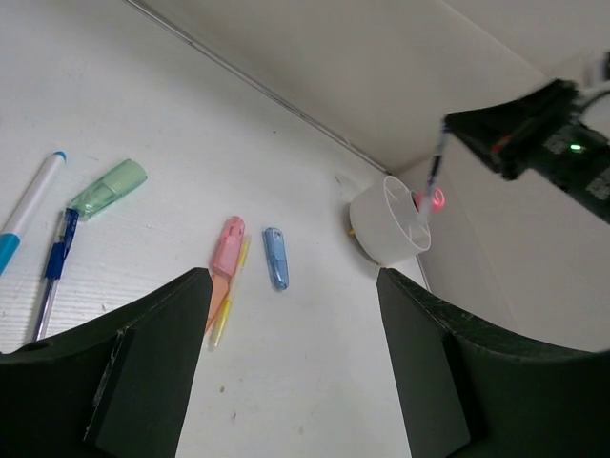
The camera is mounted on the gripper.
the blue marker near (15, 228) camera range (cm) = 27.3
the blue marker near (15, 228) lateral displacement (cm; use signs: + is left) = 21.0
